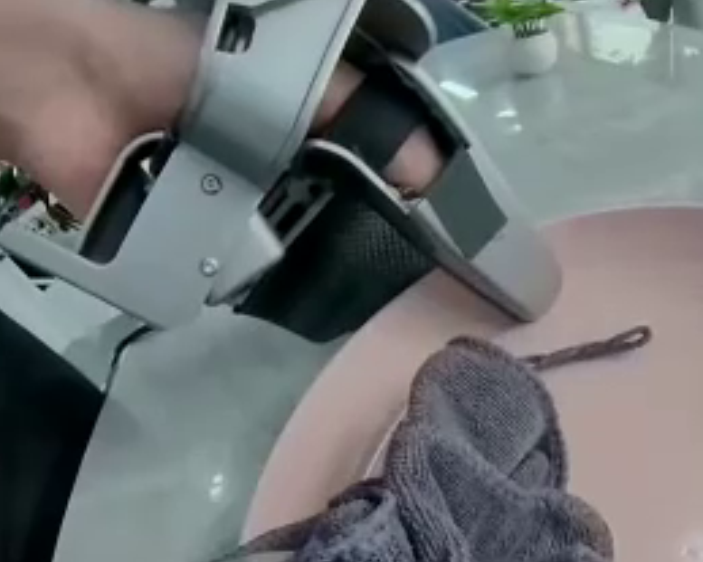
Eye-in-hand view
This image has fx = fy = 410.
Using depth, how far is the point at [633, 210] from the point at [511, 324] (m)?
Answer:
0.070 m
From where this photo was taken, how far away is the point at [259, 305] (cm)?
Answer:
16.5 cm
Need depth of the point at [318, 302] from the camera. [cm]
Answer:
16.3 cm
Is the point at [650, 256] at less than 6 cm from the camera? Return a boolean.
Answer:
false
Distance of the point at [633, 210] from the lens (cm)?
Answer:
14.7 cm
